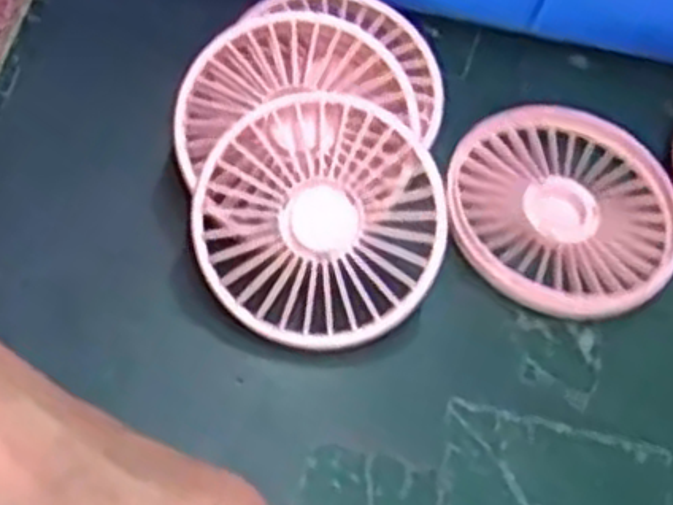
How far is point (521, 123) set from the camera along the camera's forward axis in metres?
0.431

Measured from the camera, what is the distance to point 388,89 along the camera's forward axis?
15.45 inches

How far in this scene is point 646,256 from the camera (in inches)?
16.16

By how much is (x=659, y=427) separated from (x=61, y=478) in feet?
0.748

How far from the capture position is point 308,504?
0.350 metres

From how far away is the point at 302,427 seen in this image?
0.361 meters

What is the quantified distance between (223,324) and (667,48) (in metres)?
0.219

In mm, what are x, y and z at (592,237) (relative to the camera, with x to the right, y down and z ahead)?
(95, -6, 414)

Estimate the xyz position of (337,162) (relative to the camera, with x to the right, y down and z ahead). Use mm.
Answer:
(-1, -32, 378)

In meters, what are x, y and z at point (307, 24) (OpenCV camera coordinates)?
(-0.012, -0.085, 0.391)

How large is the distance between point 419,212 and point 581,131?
0.327 feet

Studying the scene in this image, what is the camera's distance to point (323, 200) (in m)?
0.362

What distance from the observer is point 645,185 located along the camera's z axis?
428mm

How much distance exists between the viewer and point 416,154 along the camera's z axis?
0.371 meters

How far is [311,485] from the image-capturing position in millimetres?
354
